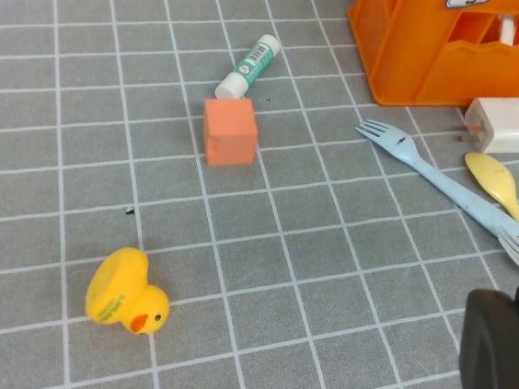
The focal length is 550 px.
Operator: How far away does the yellow duck seen at <120, 294> sit from the point where this was shot? Roughly is fine.
Robot: 0.32 m
Operator: Tell me the width of the yellow duck seen at <120, 294> in the real world. Roughly is fine.
Robot: 0.05 m
Operator: Distance of the blue fork seen at <393, 140> from the lens? Roughly is fine.
Robot: 0.47 m
